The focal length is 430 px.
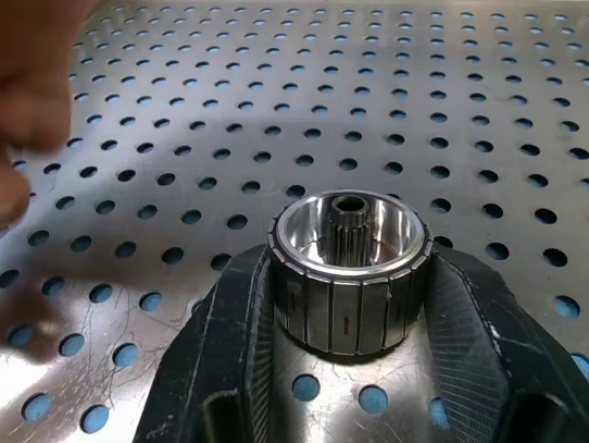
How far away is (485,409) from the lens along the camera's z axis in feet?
0.21

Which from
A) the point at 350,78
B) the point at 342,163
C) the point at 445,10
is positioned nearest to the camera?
the point at 342,163

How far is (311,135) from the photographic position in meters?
0.16

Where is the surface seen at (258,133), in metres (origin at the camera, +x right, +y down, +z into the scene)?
(-0.014, -0.033, 0.163)

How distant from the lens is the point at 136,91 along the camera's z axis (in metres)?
0.19

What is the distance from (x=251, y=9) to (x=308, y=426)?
224 mm

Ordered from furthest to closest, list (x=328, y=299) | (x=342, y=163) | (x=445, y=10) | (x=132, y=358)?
1. (x=445, y=10)
2. (x=342, y=163)
3. (x=132, y=358)
4. (x=328, y=299)

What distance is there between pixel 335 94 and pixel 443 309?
0.12 meters

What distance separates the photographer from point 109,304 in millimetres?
115

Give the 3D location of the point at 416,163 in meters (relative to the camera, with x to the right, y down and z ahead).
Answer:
(0.041, -0.019, 0.145)

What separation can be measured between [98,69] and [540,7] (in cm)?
22.7

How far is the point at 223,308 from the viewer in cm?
7.1

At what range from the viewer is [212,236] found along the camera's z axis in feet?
0.42

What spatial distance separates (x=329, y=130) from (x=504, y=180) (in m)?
0.06

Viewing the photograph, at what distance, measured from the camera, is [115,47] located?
8.75 inches

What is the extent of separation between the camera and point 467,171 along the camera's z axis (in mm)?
141

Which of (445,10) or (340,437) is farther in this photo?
(445,10)

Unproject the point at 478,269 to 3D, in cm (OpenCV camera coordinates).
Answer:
(3.5, 0.9, 8.1)

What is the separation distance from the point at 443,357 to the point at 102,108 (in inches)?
6.58

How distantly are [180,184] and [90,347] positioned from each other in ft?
0.20

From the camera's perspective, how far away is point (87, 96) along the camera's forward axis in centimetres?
19.0

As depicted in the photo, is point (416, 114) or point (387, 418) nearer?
point (387, 418)
